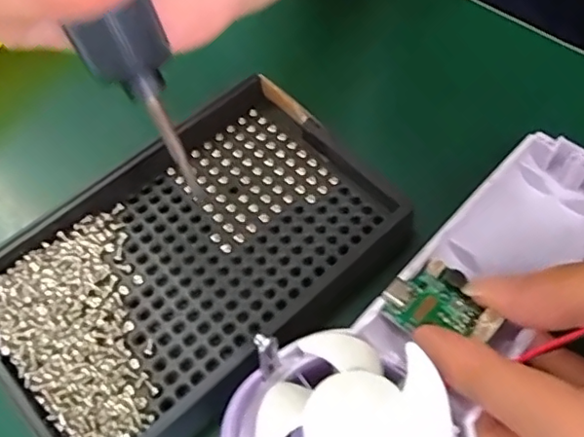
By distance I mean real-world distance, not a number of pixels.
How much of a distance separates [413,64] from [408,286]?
0.180 meters

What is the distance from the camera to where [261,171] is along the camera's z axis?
0.722 ft

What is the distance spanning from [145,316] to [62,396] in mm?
34

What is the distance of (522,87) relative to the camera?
0.969 feet

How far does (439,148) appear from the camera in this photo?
1.025ft

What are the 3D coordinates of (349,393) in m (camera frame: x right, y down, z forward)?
(0.014, 0.043, 0.138)

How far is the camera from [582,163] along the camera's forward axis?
210 millimetres

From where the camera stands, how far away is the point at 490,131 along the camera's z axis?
0.991ft

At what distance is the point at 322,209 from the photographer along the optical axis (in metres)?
0.209

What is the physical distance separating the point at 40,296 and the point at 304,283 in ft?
0.290

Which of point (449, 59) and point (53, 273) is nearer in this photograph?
point (53, 273)

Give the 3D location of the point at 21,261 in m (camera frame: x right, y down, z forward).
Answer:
(-0.094, 0.015, 0.205)

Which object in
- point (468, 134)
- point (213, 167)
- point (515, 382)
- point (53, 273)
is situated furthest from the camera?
point (468, 134)

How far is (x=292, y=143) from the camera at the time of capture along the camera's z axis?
0.225m

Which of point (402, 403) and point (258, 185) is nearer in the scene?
point (402, 403)

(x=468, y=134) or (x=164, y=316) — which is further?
(x=468, y=134)

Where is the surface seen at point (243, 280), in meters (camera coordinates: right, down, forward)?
(-0.017, 0.022, 0.198)

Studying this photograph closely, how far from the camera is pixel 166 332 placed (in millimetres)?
190

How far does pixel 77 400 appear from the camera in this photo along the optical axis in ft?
0.584

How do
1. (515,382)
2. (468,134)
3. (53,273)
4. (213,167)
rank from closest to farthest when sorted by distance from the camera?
(515,382)
(53,273)
(213,167)
(468,134)

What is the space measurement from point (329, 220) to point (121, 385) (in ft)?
0.290

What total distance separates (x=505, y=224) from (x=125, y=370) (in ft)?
0.465

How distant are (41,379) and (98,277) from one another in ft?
0.121
